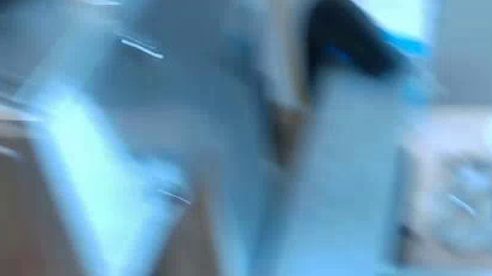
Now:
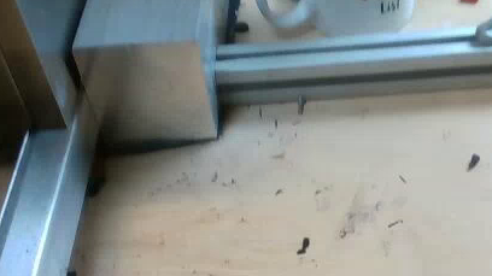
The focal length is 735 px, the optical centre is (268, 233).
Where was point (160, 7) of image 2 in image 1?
[349, 246]
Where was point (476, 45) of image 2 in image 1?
out of view
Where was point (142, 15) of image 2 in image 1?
[331, 252]
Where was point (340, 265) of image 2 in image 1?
out of view
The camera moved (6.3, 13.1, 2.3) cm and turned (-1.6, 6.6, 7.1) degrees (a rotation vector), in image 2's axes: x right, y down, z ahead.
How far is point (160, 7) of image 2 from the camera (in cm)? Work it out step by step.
Match in image 1: (349, 246)
Lens distortion: small
With the camera's turn undone = (349, 246) rotated by (1.6, -6.6, -7.1) degrees = (264, 221)
Parallax in y = 221 - 7 = 214 px
Pixels from centre = 221 - 233 = -12 px
Depth = (focal length · move down - pixels from centre · move ahead) / parallax = (735 · 13.1 - (-12) · 2.3) / 214 = (9628.5 - (-27.6)) / 214 = 9656.1 / 214 = 45.1 cm
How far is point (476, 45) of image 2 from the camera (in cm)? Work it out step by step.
Match in image 1: out of view, so can't triangulate
Depth ≈ 47.8 cm
